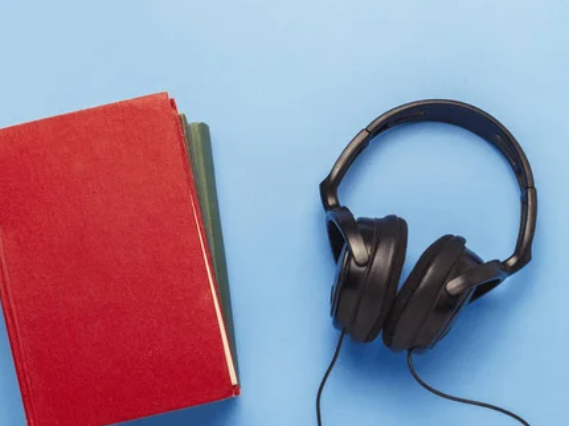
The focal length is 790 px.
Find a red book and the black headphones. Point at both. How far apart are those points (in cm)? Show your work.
Red book: at (102, 266), depth: about 53.8 cm
Black headphones: at (389, 241), depth: about 53.7 cm
Gap across the image: about 19.7 cm
Depth gap = 53.8 - 53.7 = 0.1 cm
Total distance = sqrt(gap across the image^2 + depth gap^2) = sqrt(19.7^2 + 0.1^2) = 19.7 cm
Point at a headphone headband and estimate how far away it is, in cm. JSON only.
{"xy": [469, 123], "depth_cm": 60.0}
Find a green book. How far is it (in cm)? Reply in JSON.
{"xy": [212, 216], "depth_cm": 59.5}
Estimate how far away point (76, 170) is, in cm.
53.2
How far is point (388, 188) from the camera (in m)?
0.62
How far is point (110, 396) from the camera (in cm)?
54.7
